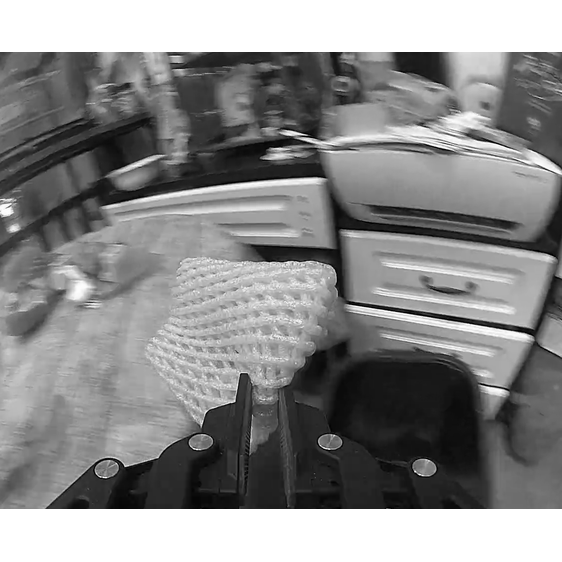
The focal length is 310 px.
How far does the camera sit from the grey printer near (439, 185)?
Maybe 425 millimetres.
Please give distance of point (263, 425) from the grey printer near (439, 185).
Just about 458 millimetres.
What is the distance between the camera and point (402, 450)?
Somewhere near 476 millimetres.
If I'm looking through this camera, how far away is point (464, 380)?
The camera is 337 millimetres from point (464, 380).
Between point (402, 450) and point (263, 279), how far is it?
Close to 525 millimetres.
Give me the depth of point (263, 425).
It's about 112 millimetres away.
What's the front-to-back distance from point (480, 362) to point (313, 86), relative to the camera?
That's about 168 millimetres.
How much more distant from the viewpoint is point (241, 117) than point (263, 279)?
Roughly 638 millimetres farther from the camera.
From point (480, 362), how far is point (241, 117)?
Best guess: 870 millimetres.
